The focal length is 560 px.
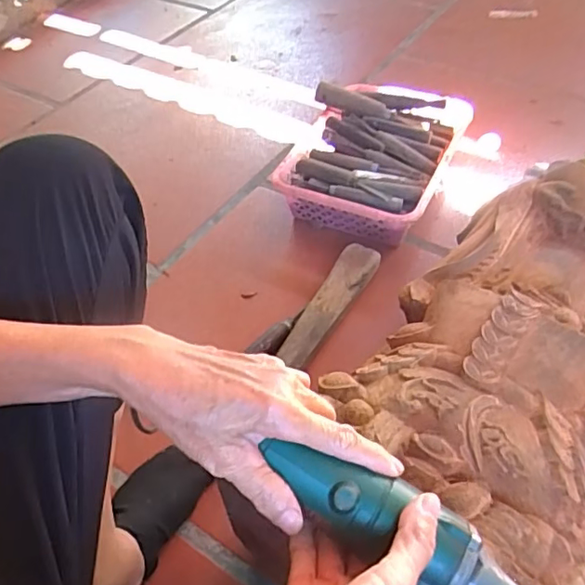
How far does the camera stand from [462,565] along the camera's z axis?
1.016 feet

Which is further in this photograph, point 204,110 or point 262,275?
point 204,110

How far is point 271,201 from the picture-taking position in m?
0.963

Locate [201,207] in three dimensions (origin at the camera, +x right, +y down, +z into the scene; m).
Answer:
(-0.154, -0.144, 0.944)

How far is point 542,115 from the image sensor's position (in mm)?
1066

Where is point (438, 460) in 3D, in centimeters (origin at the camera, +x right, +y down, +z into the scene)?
(10.9, 12.5, 41.5)

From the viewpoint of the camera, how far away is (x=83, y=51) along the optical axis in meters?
1.397

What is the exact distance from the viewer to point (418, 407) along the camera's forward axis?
0.445 m

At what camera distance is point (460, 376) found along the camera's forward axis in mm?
474

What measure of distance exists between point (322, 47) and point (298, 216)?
59.9 cm

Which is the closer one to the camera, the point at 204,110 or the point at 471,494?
the point at 471,494

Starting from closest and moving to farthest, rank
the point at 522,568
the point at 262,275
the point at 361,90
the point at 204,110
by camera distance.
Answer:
1. the point at 522,568
2. the point at 262,275
3. the point at 361,90
4. the point at 204,110

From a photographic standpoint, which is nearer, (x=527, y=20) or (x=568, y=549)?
(x=568, y=549)

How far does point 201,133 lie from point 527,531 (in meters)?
0.911

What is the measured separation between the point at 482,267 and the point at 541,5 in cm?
107.8

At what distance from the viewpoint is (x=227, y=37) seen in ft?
4.394

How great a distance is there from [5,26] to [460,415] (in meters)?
1.490

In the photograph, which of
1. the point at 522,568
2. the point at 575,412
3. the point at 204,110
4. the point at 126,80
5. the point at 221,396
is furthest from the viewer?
the point at 126,80

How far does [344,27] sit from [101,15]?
0.693 m

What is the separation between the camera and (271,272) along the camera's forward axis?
0.833m

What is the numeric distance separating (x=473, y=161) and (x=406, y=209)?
0.249 m

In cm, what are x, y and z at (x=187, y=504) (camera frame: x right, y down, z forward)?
(-11.3, 22.8, 59.7)

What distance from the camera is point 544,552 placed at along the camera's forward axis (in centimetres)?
37.9
